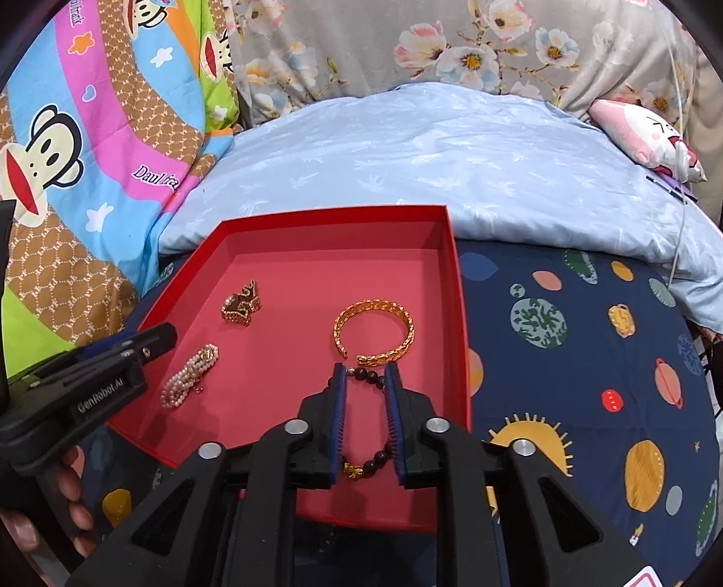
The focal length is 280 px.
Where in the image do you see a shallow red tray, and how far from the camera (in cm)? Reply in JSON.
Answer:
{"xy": [339, 265], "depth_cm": 27.3}

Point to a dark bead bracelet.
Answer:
[362, 374]

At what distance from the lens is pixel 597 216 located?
0.244 metres

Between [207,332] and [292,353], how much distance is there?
95 millimetres

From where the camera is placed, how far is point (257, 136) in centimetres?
66.5

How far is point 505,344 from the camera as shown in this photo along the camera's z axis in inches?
7.35

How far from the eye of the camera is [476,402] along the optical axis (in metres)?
0.160

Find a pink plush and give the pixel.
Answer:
[645,133]

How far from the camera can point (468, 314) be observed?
0.211 m

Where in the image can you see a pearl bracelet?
[188,377]

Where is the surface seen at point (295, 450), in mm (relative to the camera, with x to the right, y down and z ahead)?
(-18, 42, 67)

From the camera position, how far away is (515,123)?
57.3 centimetres

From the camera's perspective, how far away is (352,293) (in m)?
0.244

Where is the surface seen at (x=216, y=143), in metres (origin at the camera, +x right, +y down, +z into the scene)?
(-0.357, -0.374, 0.561)

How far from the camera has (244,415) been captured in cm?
17.3

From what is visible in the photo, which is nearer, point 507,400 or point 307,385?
point 507,400

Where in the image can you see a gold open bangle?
(408, 322)

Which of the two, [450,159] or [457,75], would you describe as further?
[457,75]

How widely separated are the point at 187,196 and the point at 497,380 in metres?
0.520

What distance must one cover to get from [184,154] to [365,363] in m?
0.552

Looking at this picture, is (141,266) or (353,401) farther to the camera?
(141,266)

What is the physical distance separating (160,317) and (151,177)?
37.1 centimetres
